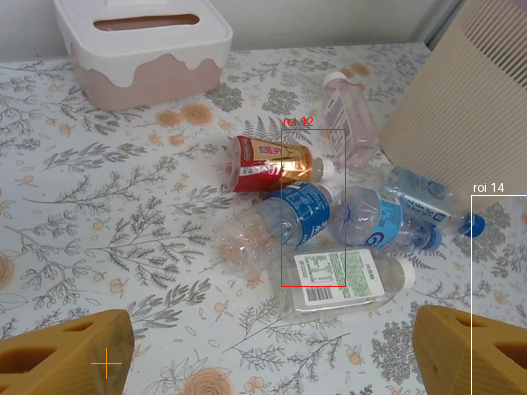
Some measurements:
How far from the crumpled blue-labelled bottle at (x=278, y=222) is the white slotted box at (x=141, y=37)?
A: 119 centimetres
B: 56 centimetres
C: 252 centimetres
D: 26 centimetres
D
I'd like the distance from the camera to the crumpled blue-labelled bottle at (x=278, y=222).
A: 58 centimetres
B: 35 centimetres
B
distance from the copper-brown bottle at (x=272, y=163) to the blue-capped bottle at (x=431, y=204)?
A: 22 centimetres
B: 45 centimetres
A
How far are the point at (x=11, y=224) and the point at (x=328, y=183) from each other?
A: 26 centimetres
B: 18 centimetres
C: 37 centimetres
C
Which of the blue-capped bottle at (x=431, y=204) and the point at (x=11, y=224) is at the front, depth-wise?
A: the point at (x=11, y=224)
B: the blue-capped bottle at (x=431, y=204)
A
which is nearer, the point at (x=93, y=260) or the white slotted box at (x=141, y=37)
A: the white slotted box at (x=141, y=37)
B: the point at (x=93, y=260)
B
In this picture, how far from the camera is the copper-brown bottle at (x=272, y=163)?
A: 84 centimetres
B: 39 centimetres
B
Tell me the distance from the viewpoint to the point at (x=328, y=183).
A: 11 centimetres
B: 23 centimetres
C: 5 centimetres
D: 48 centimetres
D
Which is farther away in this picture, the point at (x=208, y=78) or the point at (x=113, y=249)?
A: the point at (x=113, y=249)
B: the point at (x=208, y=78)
B
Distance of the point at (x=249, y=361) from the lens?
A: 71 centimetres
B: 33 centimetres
B
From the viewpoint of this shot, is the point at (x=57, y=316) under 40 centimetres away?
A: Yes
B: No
A
